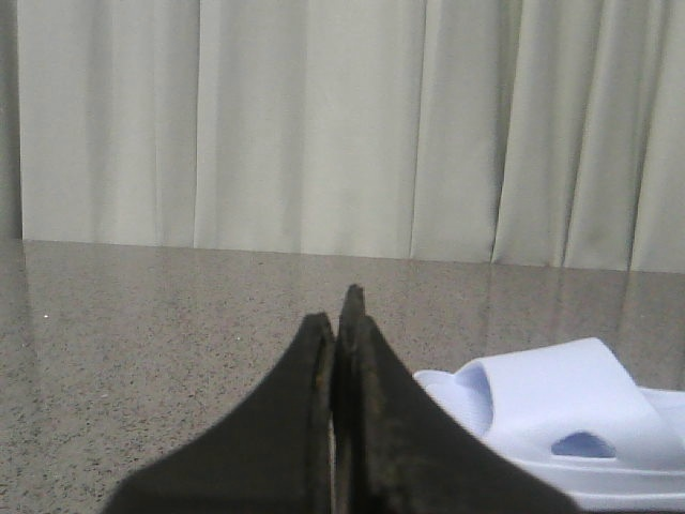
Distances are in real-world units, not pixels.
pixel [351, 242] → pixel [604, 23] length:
44.0 centimetres
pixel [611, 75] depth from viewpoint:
69.9 centimetres
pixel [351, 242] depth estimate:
76.4 centimetres
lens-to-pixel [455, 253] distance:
75.8 centimetres
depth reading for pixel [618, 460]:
26.9 centimetres
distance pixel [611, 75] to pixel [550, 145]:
11.6 centimetres
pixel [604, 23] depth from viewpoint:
68.5 centimetres
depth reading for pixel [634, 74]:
70.7 centimetres
